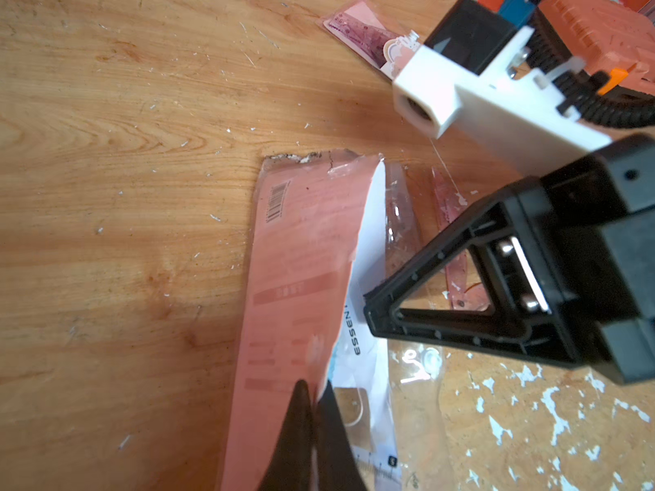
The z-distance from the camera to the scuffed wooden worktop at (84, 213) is 14.6 centimeters.
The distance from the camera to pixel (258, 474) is 10.7 centimeters.
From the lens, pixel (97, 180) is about 15.5 centimeters away.
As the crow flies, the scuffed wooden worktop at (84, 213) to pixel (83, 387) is 8.6 centimeters.
